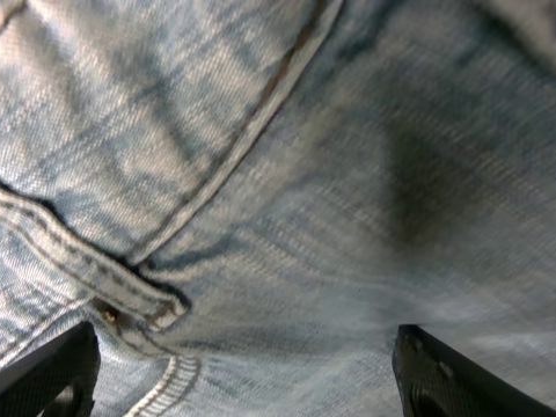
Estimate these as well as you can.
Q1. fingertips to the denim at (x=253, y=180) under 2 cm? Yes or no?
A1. no

